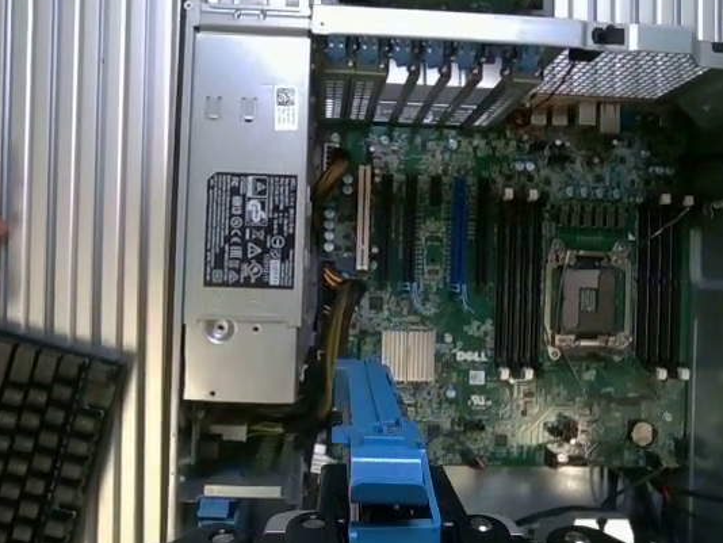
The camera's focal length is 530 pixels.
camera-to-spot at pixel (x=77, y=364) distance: 0.42 meters
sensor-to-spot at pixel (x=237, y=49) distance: 0.30 meters
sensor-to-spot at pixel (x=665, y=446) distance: 0.47 meters
